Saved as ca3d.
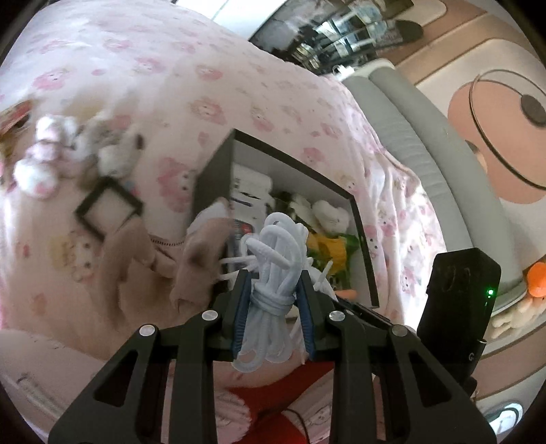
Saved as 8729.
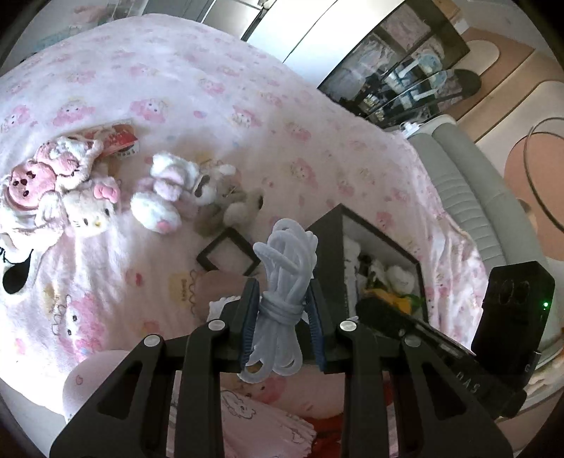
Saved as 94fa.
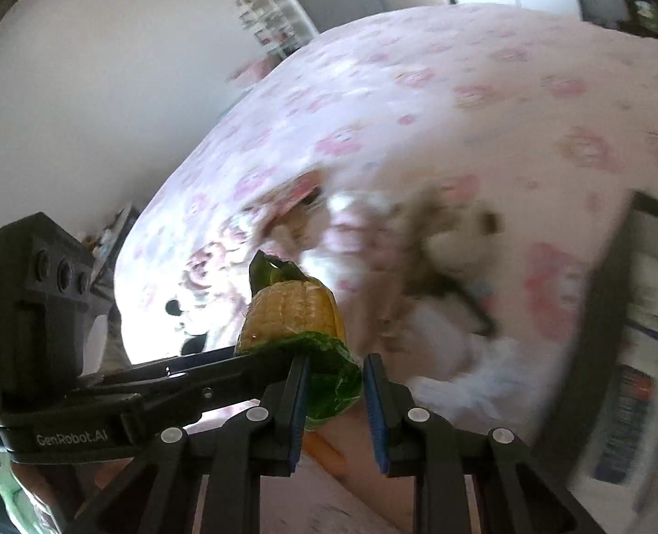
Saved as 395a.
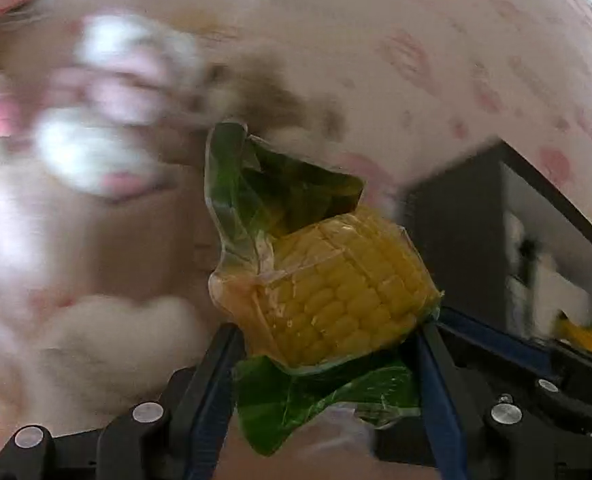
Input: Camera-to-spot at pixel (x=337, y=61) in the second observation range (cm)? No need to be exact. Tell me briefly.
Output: Close to 138 centimetres.
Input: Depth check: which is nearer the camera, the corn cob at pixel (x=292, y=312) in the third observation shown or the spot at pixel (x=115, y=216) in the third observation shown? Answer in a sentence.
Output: That would be the corn cob at pixel (x=292, y=312) in the third observation shown.
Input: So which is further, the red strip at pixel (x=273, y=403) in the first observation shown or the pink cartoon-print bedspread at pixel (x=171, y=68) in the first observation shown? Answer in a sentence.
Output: That's the pink cartoon-print bedspread.
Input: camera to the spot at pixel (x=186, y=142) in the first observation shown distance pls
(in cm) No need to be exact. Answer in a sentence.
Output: I'd say 31 centimetres.
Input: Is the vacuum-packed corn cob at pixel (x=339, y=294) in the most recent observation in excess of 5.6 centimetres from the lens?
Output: yes
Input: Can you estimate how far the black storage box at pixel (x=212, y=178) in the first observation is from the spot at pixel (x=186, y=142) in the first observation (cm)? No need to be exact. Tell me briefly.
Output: About 12 centimetres, straight-line.
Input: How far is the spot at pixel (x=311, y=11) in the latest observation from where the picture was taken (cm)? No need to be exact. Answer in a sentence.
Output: It's 37 centimetres away.
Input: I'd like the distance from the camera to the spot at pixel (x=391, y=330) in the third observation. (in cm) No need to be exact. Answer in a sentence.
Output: That's 22 centimetres.
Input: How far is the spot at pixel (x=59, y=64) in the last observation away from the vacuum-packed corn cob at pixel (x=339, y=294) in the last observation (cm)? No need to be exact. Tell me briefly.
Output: About 24 centimetres apart.
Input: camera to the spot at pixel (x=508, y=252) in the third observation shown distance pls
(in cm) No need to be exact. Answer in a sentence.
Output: The spot at pixel (x=508, y=252) in the third observation shown sits about 22 centimetres away.
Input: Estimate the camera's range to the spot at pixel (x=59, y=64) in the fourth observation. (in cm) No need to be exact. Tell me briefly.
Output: Depth: 23 centimetres.
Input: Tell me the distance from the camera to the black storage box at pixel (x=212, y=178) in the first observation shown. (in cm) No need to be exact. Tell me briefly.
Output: Close to 26 centimetres.
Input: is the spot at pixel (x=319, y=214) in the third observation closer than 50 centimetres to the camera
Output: yes
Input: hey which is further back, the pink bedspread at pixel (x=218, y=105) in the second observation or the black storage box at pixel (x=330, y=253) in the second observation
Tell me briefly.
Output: The pink bedspread, I'd say.
